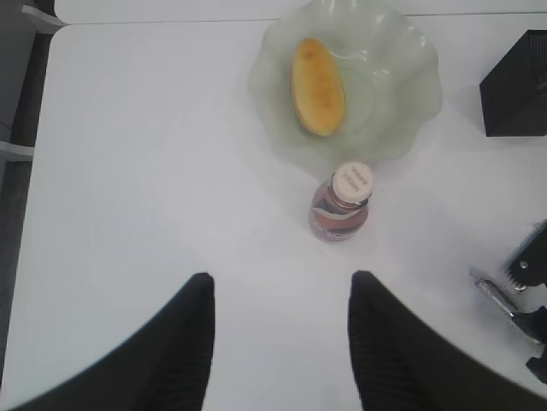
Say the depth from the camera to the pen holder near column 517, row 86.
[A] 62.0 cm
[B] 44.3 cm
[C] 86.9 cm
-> B
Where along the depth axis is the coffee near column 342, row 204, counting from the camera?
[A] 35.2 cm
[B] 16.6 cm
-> A
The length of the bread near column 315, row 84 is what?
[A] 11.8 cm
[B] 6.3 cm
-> A
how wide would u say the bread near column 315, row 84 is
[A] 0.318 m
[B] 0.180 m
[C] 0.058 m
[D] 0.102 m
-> C
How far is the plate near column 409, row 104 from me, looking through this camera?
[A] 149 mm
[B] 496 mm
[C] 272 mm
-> B
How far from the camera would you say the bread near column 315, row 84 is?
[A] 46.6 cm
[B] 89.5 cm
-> A
